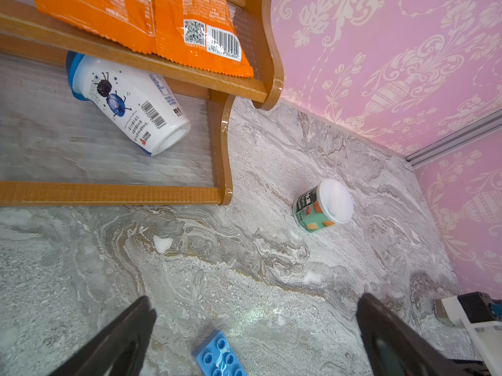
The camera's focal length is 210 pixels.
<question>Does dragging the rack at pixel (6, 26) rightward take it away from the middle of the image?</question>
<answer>No</answer>
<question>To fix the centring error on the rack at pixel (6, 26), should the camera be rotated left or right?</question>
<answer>Left</answer>
